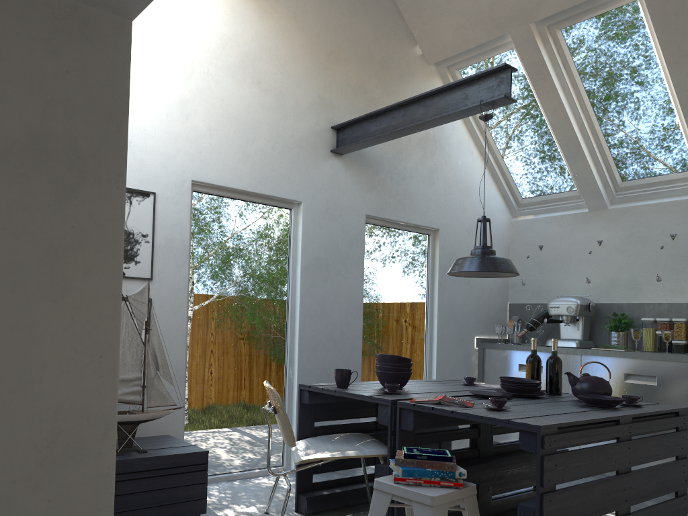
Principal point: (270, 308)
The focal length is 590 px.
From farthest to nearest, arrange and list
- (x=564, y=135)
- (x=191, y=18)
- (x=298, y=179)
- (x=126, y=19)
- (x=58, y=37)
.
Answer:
(x=564, y=135)
(x=298, y=179)
(x=191, y=18)
(x=126, y=19)
(x=58, y=37)

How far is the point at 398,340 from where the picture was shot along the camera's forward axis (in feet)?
17.7

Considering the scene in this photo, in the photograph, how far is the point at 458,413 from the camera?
2.70 m

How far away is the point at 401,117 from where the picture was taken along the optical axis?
4.27m

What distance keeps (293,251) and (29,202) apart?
305 centimetres

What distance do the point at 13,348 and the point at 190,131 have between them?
2.71 m

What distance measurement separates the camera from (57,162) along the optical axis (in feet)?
5.82

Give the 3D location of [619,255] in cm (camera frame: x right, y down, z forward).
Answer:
(320, -48, 539)

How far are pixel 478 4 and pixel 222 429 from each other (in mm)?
4025

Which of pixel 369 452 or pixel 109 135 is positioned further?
pixel 369 452

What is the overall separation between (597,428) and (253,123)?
9.89 ft

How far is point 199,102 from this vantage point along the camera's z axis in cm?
409

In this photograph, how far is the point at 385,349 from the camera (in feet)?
17.3

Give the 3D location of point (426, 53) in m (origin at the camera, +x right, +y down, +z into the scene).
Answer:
(1.47, -2.36, 5.44)

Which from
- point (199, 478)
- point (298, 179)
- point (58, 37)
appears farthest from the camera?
point (298, 179)

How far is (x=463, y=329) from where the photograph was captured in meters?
5.82

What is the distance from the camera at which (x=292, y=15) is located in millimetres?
4571

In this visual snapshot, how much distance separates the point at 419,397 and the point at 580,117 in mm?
3471

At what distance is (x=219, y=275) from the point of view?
4.29m

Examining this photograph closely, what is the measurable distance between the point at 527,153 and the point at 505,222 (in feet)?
2.52

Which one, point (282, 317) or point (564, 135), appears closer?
point (282, 317)

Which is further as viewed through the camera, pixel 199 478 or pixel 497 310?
pixel 497 310

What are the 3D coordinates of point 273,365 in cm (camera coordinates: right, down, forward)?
(1, 45, 458)
